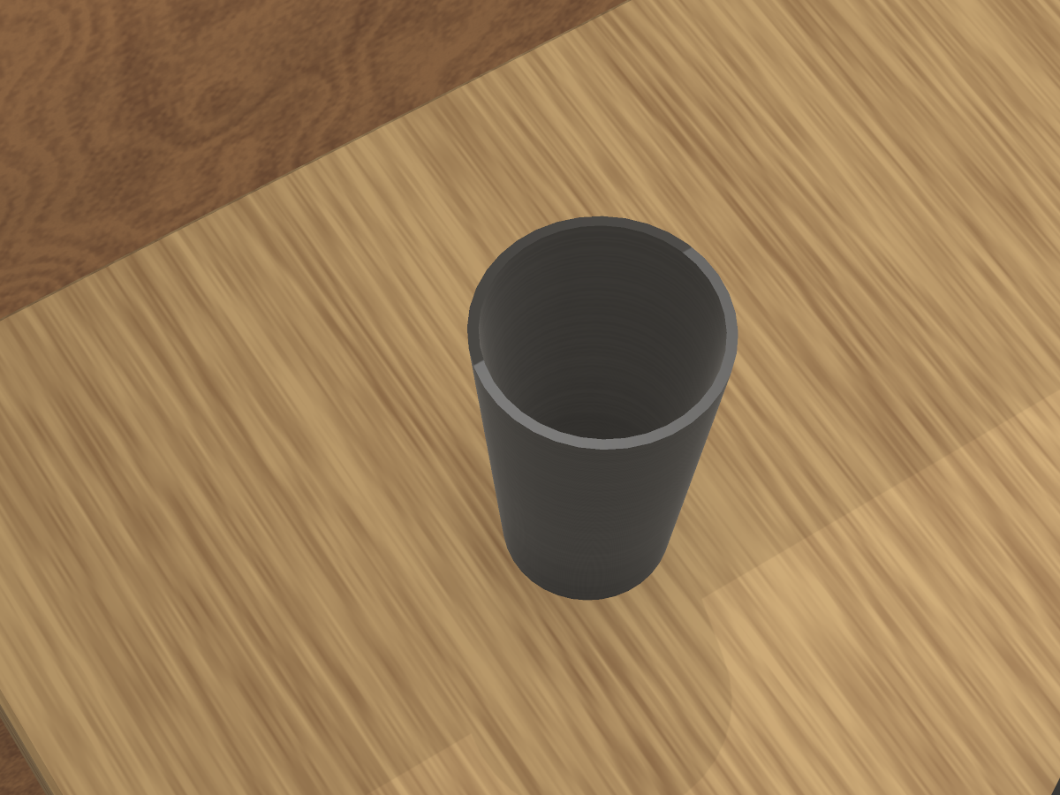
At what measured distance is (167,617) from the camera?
2.690ft

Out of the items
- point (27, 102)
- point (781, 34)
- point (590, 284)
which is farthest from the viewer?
point (781, 34)

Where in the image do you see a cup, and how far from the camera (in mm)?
(597, 371), 810 mm

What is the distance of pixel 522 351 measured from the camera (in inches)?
30.98

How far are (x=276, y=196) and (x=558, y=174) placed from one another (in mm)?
90

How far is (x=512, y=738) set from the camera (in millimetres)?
804

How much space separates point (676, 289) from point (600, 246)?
2.4 cm

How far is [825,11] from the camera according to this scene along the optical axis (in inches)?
36.69

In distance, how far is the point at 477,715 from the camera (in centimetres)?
80.7

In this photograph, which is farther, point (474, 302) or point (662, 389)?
point (662, 389)

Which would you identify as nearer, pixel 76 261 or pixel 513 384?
pixel 513 384

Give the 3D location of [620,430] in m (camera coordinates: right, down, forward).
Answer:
(0.027, 0.010, 0.831)

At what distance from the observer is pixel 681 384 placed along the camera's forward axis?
2.591 ft

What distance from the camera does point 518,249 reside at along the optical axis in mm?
750

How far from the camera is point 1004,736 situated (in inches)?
31.77

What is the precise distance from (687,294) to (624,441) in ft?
0.190

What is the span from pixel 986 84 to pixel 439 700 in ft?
0.920

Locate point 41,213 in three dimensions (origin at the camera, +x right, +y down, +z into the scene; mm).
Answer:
(-157, -59, 907)
